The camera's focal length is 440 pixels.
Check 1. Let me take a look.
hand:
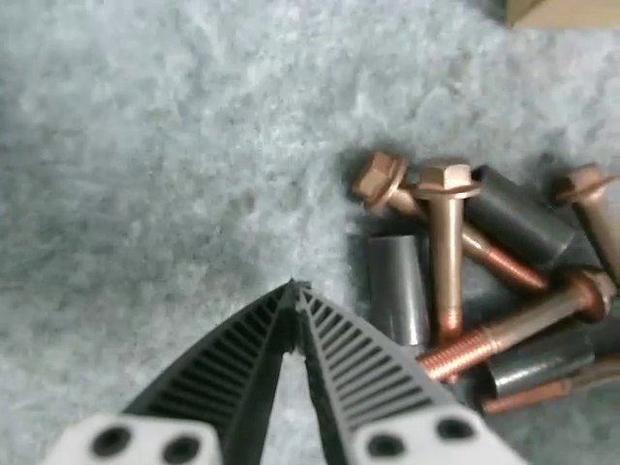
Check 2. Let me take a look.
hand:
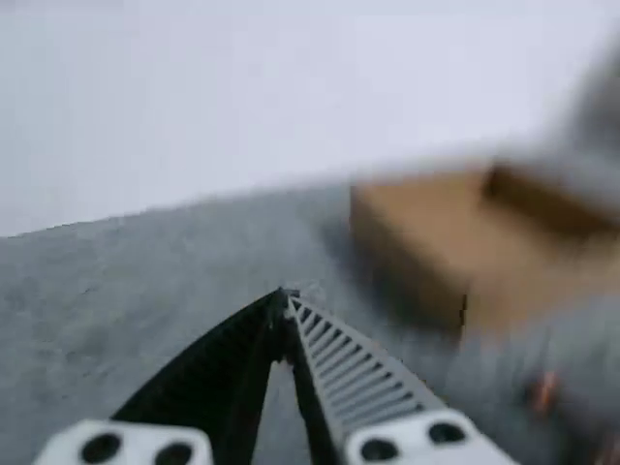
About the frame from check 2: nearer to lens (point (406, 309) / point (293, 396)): point (293, 396)
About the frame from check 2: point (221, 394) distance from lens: 3 in
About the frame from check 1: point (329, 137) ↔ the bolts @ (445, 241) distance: 2 in
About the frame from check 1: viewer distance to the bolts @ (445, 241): 5 in
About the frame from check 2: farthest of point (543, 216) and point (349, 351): point (543, 216)
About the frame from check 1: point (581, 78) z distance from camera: 6 in
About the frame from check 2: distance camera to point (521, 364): 10 in
